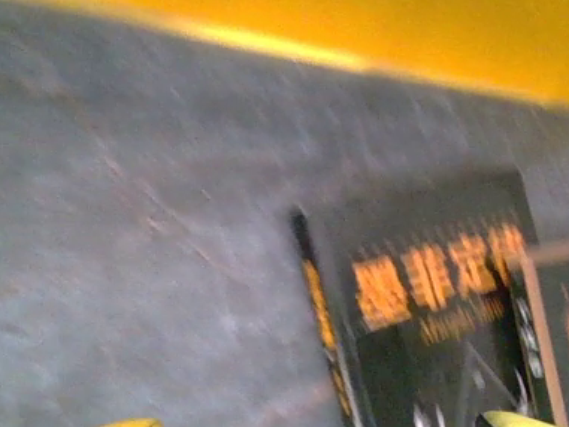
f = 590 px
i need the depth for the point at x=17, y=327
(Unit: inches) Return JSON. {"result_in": 8}
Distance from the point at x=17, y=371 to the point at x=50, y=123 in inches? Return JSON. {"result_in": 4}
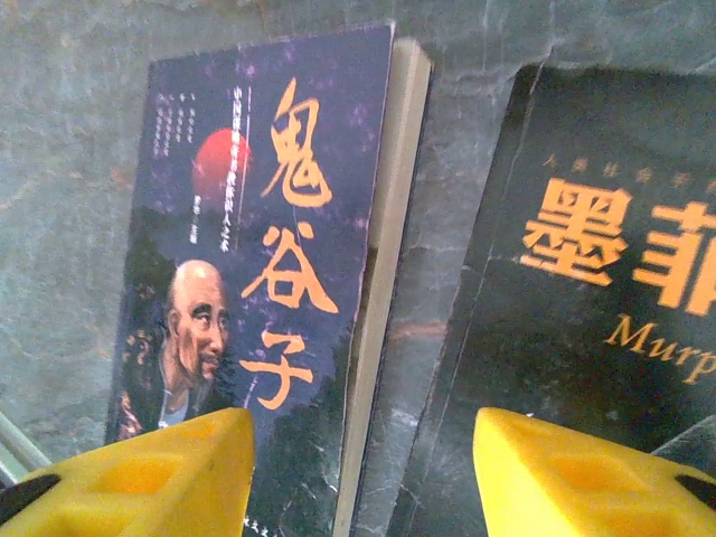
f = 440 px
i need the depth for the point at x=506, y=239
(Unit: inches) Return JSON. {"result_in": 5}
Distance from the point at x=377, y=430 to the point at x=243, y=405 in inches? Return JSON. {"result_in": 2}
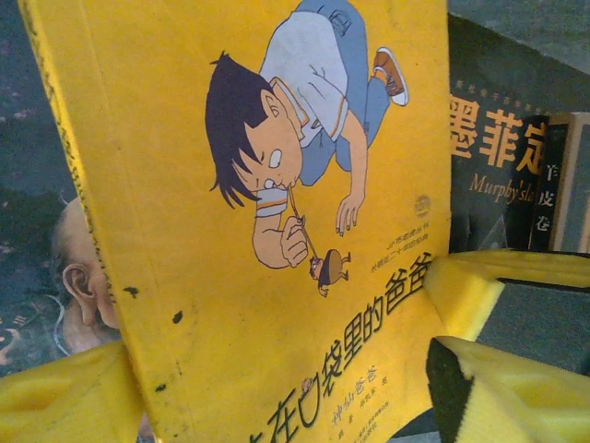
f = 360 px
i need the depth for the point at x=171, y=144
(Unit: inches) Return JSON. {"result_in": 3}
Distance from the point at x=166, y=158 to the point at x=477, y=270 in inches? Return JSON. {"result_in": 5}
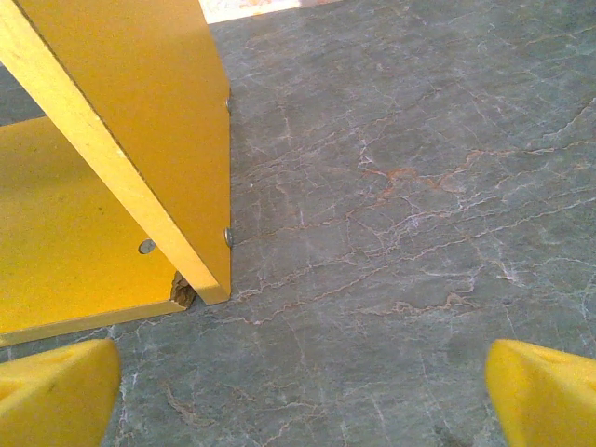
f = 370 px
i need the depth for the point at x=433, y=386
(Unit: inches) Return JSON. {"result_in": 6}
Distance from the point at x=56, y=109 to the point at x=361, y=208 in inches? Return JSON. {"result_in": 6}
